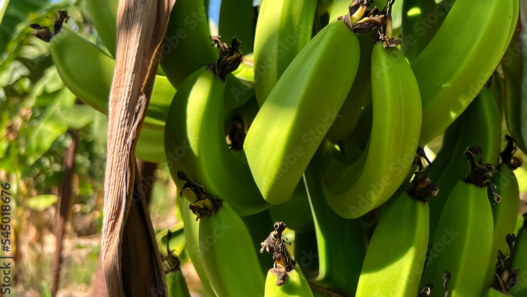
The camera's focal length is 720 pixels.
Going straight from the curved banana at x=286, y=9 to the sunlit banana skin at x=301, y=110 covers 8.4 centimetres.
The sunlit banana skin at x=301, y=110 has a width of 4.0 centimetres.
